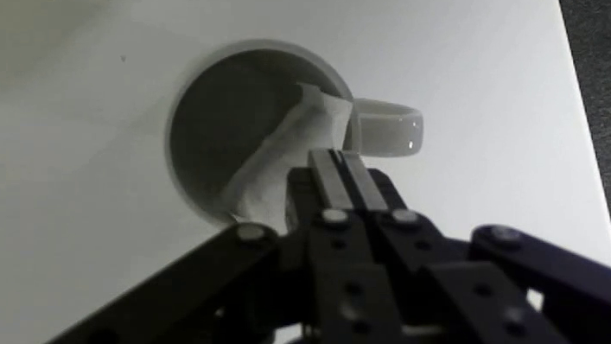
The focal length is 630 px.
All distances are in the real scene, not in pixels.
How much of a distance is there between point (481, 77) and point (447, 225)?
81 mm

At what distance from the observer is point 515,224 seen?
0.36m

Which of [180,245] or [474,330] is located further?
[180,245]

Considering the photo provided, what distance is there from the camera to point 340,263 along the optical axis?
0.369ft

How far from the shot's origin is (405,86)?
0.33m

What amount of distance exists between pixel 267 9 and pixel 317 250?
21.4 cm

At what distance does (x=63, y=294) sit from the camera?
32.8cm

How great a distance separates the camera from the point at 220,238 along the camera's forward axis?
0.12 metres

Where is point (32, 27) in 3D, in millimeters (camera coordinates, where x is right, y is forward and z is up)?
(-133, 291, 70)

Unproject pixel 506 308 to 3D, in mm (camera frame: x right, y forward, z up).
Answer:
(30, 103, -21)

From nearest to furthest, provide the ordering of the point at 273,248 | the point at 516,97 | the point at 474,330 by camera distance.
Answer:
the point at 474,330 < the point at 273,248 < the point at 516,97

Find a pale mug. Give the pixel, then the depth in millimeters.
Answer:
(223, 111), 318 millimeters

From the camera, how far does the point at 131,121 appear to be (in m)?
0.31

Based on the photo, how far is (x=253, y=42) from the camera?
0.31 meters

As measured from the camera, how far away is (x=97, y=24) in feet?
0.97

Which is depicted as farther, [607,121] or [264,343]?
[607,121]

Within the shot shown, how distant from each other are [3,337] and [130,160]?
0.389 feet

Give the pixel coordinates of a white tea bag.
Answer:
(283,158)

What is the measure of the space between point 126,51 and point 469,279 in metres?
0.24
